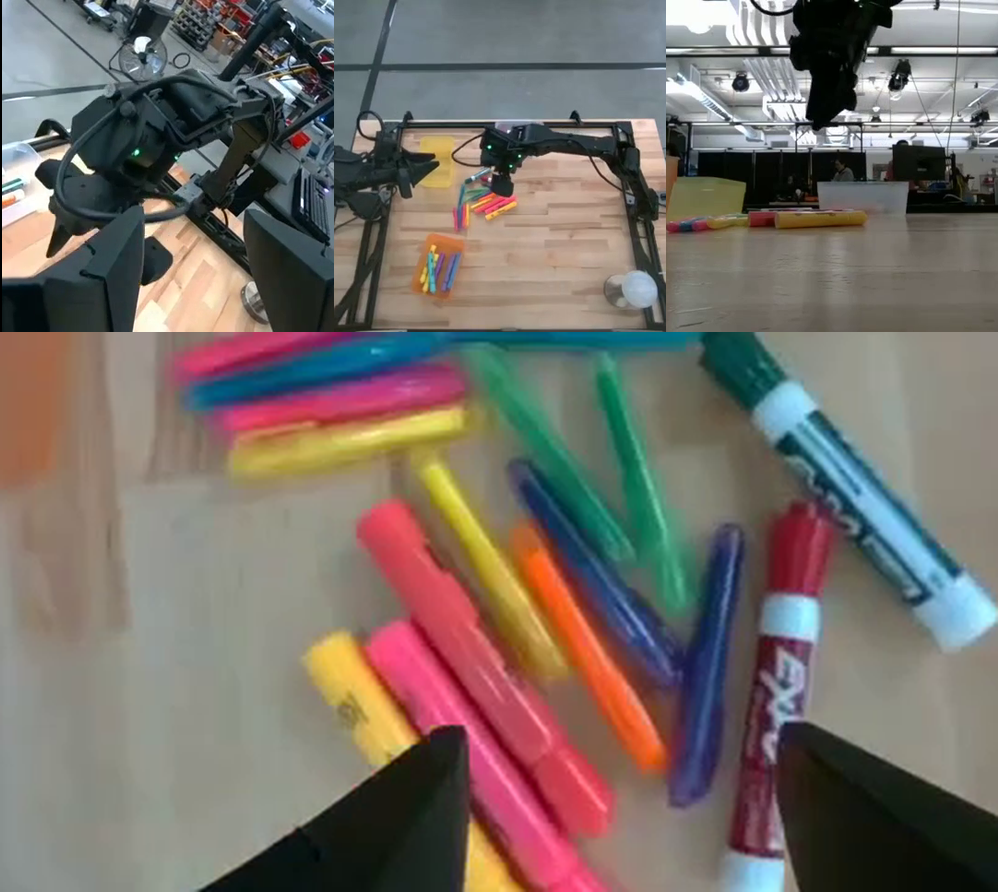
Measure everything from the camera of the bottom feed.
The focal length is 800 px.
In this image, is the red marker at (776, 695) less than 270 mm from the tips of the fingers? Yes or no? yes
